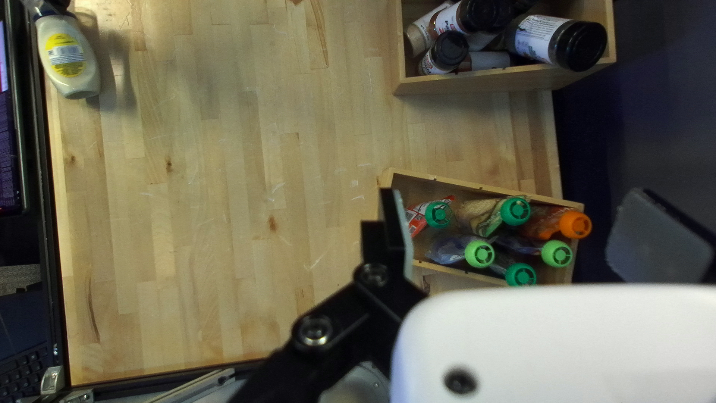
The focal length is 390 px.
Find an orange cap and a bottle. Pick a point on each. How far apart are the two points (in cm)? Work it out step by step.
Orange cap: pixel (575, 223), depth ~ 45.0 cm
Bottle: pixel (563, 42), depth ~ 45.4 cm
Difference across the image ~ 21.0 cm
Depth difference = 45.4 - 45.0 = 0.4 cm
Total distance = sqrt(difference across the image**2 + depth difference**2) = sqrt(21.0**2 + 0.4**2) = 21.0 cm
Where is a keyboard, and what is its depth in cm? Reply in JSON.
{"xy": [23, 367], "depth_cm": 55.8}
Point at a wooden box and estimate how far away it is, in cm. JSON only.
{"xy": [530, 77], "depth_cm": 55.7}
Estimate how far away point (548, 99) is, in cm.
63.0
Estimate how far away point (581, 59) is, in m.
0.457
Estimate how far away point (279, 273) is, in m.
0.589
